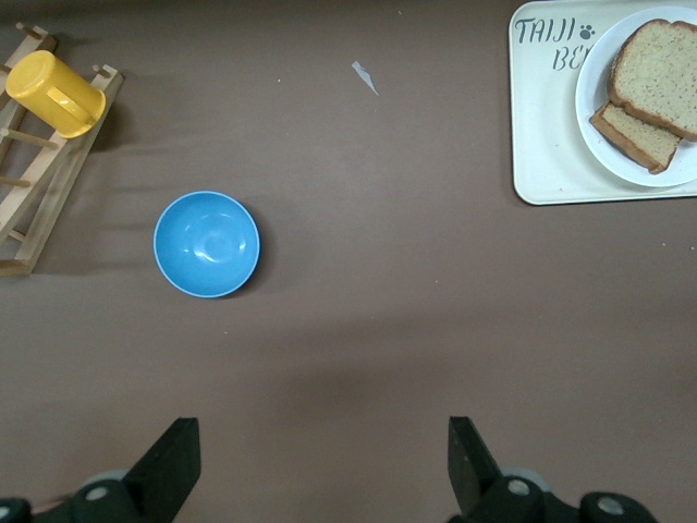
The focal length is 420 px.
- Looking at this photo, what's the depth of point (x=636, y=312), in inches?
= 23.1
- I want to know how far point (x=465, y=108) is from the camera. [inches]
= 22.3
- Need depth of point (x=256, y=502) from the camera. [inches]
= 23.9
- From the camera's point of view, is point (x=289, y=386) more than 40 in away?
= no
- the depth at point (x=572, y=460), in inches?
= 23.7
